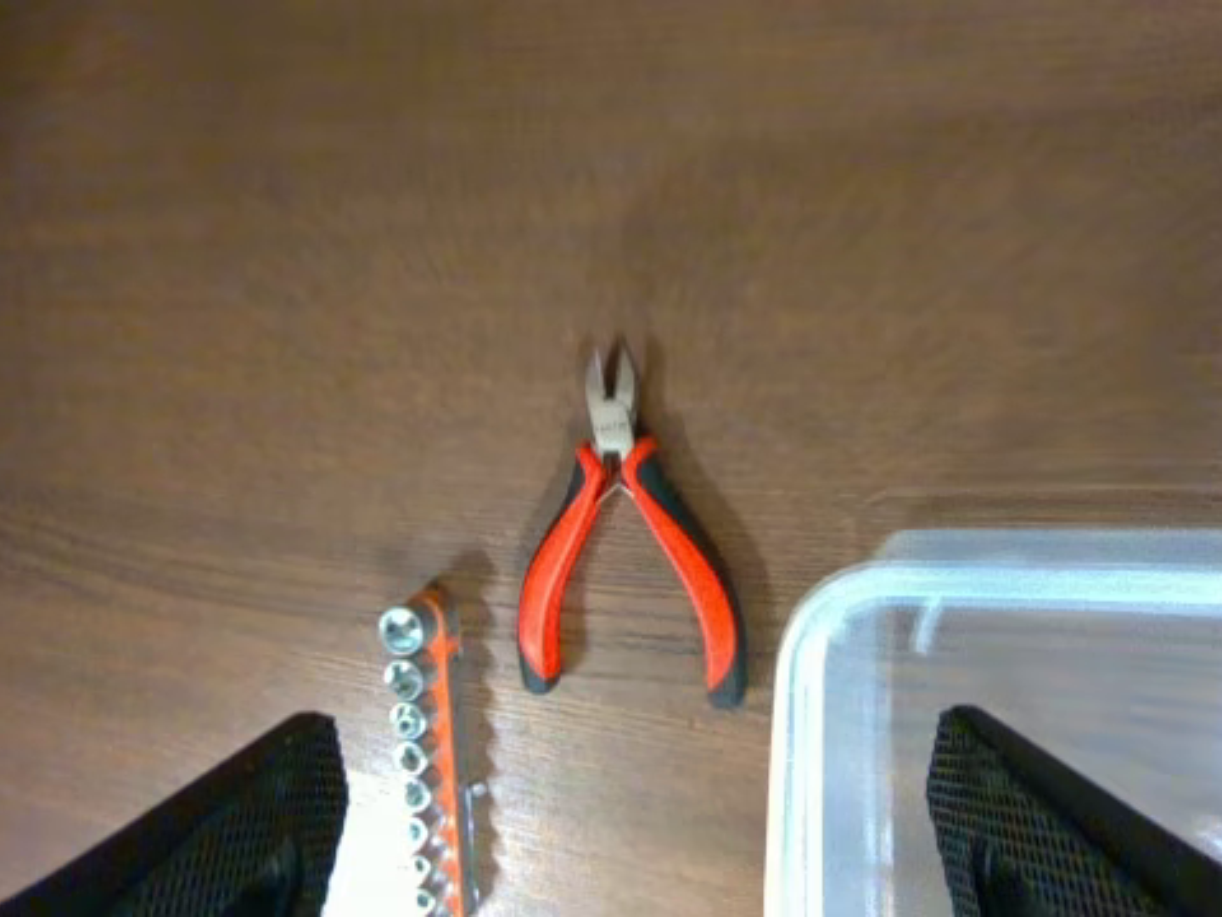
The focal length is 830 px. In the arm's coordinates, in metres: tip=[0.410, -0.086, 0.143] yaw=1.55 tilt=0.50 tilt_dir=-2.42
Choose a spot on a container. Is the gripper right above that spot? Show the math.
Container: at (1220, 663)
Spot straight below the gripper: (824, 533)
Offset right in the image ≈ 0.100 m
Offset up in the image ≈ -0.026 m
Image right, in the arm's axes = (cos(yaw), sin(yaw)) = (cos(1.55), sin(1.55)) = (0.021, 1.000)
Image up, in the arm's axes = (-sin(yaw), cos(yaw)) = (-1.000, 0.021)
Move = offset right * image right + offset up * image up = 0.100 * (0.021, 1.000) + (-0.026) * (-1.000, 0.021) = (0.028, 0.099) m
New position = tip + move = (0.410, -0.086) + (0.028, 0.099) = (0.438, 0.013) m
Length of the move = sqrt(0.028^2 + 0.099^2) = 0.103 m
Lined up (within 0.02 m)? 0.103 >= 0.02, so no
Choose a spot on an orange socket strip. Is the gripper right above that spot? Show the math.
Orange socket strip: at (451, 793)
Spot straight below the gripper: (824, 533)
Offset right in the image ≈ -0.120 m
Offset up in the image ≈ -0.097 m
Image right, in the arm's axes = (cos(yaw), sin(yaw)) = (cos(1.55), sin(1.55)) = (0.021, 1.000)
Image up, in the arm's axes = (-sin(yaw), cos(yaw)) = (-1.000, 0.021)
Move = offset right * image right + offset up * image up = -0.120 * (0.021, 1.000) + (-0.097) * (-1.000, 0.021) = (0.094, -0.122) m
New position = tip + move = (0.410, -0.086) + (0.094, -0.122) = (0.504, -0.208) m
Length of the move = sqrt(0.094^2 + (-0.122)^2) = 0.154 m
Lined up (within 0.02 m)? 0.154 >= 0.02, so no
